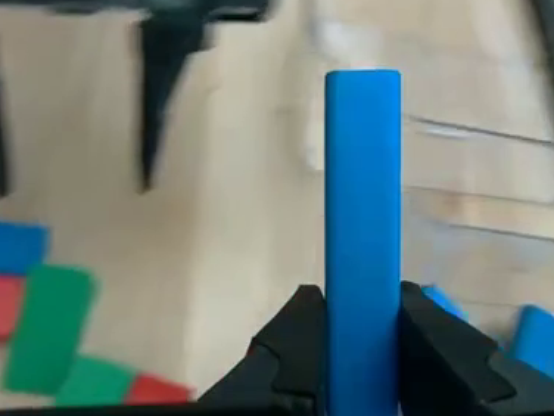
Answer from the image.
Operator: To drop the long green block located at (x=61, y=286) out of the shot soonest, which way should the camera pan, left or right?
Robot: Right.
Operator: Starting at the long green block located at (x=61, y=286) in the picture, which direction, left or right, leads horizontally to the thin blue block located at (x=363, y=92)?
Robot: Right.
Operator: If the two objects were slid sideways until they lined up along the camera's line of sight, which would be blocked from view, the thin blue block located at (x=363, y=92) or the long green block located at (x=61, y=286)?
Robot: The long green block.
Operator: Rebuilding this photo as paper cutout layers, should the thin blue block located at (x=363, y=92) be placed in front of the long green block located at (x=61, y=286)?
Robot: Yes.
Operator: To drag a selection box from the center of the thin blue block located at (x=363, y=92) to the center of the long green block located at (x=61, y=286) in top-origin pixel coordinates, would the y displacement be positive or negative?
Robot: Positive.
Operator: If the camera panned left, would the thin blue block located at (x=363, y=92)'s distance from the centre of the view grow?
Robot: Yes.
